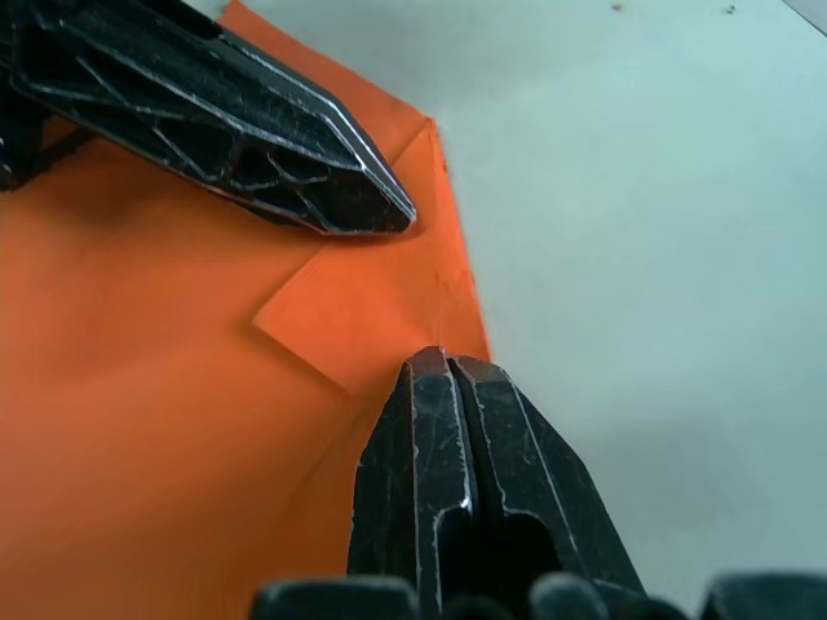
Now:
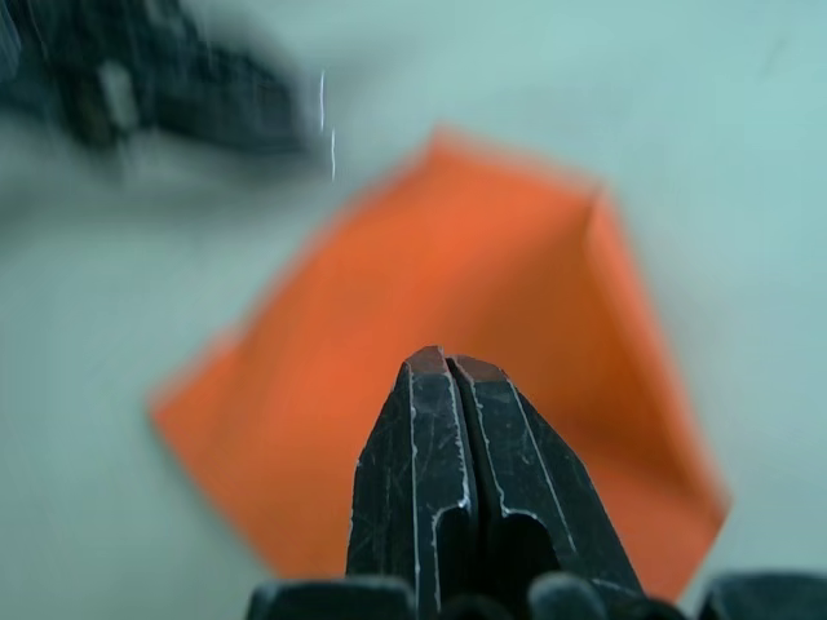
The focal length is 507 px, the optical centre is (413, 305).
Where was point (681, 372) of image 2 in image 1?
[496, 330]
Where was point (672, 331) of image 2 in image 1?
[491, 281]
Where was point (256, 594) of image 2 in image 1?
on the gripper
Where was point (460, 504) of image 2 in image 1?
on the gripper
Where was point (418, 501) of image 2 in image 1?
on the gripper
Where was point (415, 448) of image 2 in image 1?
on the gripper
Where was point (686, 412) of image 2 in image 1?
hidden
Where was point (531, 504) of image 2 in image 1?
on the gripper
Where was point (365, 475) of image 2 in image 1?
on the gripper
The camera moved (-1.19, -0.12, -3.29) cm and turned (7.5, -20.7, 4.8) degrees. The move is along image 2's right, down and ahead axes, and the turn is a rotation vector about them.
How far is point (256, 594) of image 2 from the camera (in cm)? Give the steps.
Match in image 1: it moves with the camera, so can't triangulate
Depth ≈ 4.5 cm
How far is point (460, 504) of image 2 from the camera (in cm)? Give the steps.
Match in image 1: it moves with the camera, so can't triangulate
Depth ≈ 5.8 cm
